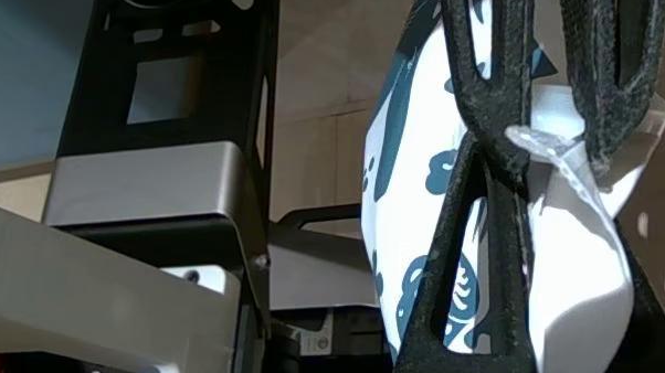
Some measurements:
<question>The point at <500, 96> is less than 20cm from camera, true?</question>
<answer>yes</answer>
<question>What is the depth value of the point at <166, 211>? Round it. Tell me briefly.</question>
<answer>The camera is separated from the point at <166, 211> by 49cm.</answer>
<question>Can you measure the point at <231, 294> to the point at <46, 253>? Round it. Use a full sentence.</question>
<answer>In the real scene, the point at <231, 294> and the point at <46, 253> are separated by 15cm, point to point.</answer>
